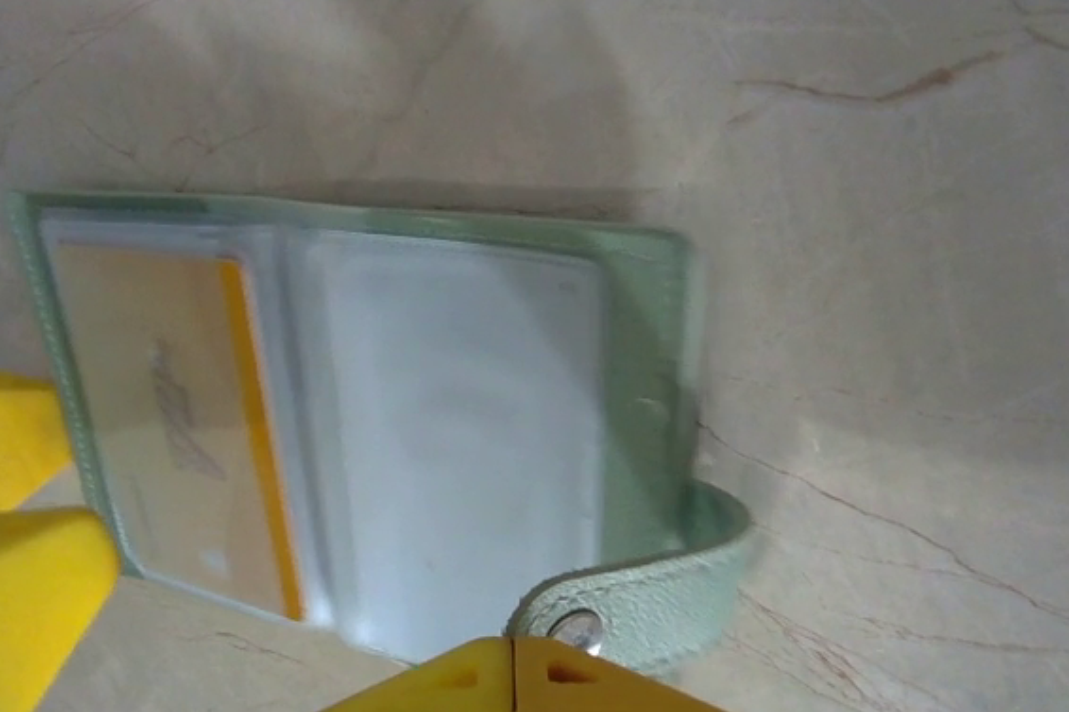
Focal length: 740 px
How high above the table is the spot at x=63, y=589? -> roughly 5.6 centimetres
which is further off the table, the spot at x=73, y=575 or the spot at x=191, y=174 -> the spot at x=73, y=575
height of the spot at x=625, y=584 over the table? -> roughly 3.0 centimetres
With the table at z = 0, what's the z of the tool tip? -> roughly 4.9 centimetres
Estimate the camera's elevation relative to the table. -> roughly 11.3 centimetres
